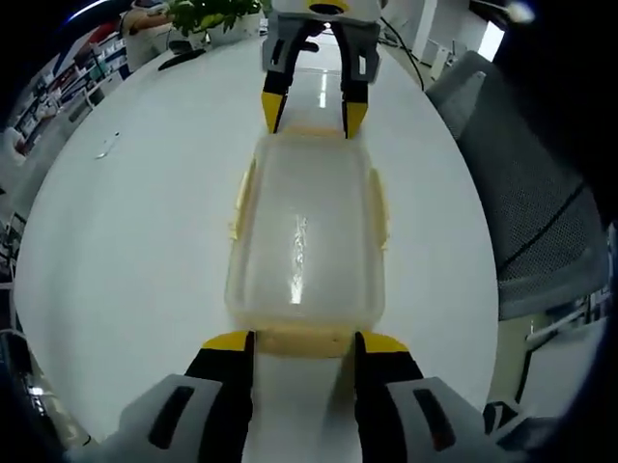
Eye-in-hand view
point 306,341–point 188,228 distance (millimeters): 130
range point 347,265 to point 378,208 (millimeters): 56
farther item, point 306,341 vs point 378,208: point 378,208
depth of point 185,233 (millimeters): 151
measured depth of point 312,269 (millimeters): 144
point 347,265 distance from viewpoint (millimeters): 146
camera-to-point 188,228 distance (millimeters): 153
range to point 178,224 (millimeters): 154
